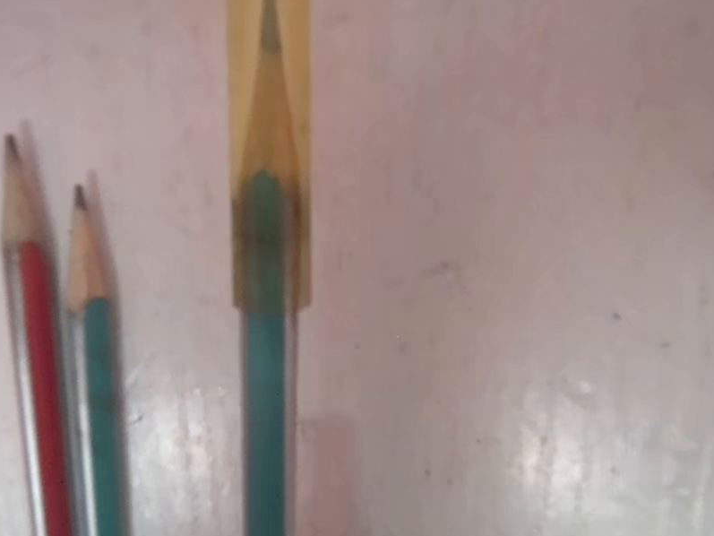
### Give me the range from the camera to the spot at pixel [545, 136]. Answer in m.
Looks like 0.091 m.

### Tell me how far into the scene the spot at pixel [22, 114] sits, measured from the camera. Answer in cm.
9.1 cm, roughly.

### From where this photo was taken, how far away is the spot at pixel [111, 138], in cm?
Estimated at 9.1 cm.

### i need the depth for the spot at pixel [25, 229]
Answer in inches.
About 3.6 in from the camera.

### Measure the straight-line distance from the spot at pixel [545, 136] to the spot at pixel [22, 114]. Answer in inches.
Around 3.1 in, point to point.

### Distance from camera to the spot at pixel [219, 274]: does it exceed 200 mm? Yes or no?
No.

